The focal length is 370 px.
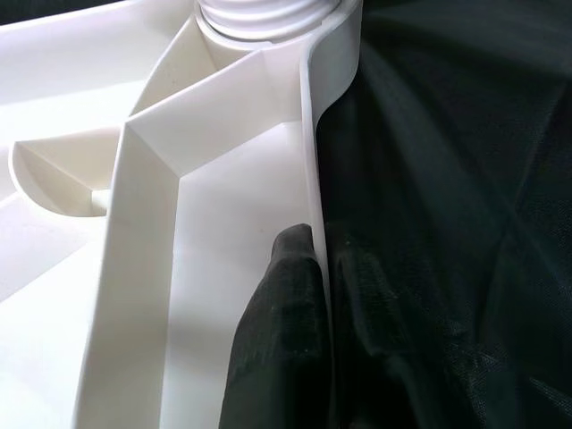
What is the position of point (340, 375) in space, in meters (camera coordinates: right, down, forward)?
(0.009, 0.027, 0.061)

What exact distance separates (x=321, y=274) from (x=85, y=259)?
4.00 inches

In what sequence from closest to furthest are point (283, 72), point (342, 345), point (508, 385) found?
point (342, 345)
point (508, 385)
point (283, 72)

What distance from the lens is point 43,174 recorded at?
0.474 feet

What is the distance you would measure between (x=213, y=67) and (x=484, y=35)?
4.67 inches

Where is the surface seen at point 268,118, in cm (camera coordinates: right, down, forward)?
(-0.9, -4.1, 15.5)

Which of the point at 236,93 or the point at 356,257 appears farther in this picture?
the point at 236,93

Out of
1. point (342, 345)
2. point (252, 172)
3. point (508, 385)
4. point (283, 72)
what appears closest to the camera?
point (342, 345)

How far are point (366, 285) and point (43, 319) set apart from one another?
11.8 centimetres

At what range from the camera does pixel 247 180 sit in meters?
0.152

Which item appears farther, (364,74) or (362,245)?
(364,74)

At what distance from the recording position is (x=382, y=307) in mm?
61

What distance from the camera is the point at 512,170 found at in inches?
5.10

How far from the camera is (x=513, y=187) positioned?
127 mm

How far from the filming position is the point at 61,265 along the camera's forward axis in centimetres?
13.5

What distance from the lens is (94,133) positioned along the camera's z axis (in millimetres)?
151

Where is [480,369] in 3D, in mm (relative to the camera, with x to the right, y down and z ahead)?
(55, 45, 104)

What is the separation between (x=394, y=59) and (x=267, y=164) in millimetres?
75

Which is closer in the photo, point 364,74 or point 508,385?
point 508,385

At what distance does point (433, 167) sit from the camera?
0.445 feet

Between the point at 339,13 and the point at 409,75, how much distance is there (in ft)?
0.174

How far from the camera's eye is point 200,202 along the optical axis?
142 mm

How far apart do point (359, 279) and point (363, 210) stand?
73 mm
